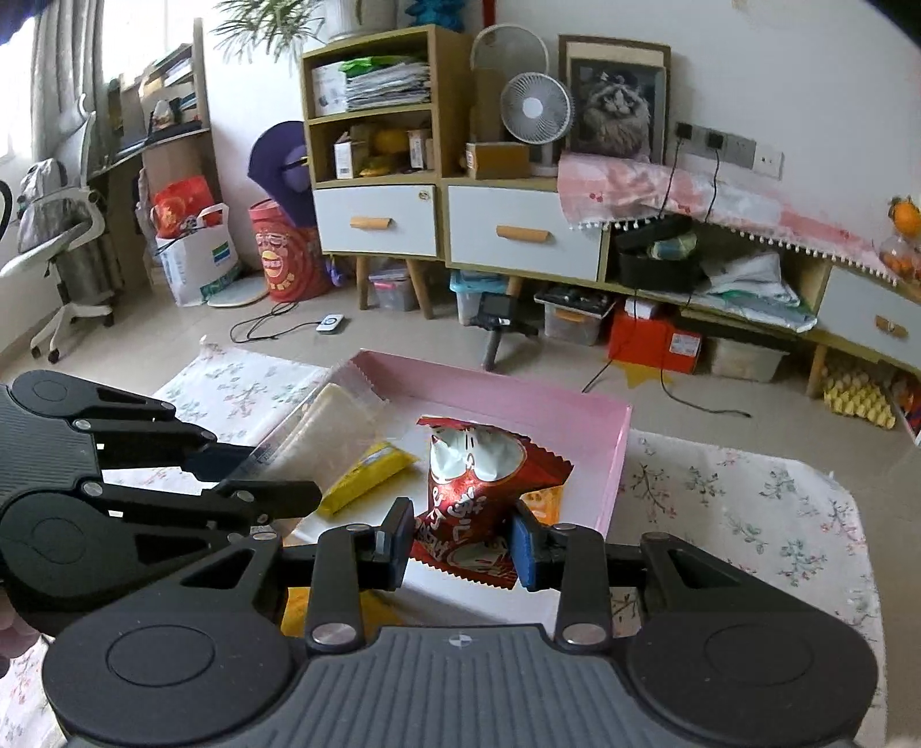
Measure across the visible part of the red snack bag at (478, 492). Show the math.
Physical size: about 4.8 cm
Edge pixels: (452, 573), (500, 429)
Size in the image = sqrt((500 - 452)^2 + (573 - 429)^2) = 152 px
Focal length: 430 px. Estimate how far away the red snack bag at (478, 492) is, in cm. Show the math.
Distance from the camera = focal length * physical size / size in the image = 430 * 4.8 / 152 = 13.6 cm
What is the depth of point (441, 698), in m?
0.043
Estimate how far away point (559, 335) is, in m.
1.076
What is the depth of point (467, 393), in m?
0.369
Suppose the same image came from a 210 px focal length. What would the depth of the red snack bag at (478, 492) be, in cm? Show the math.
Distance from the camera = focal length * physical size / size in the image = 210 * 4.8 / 152 = 6.6 cm
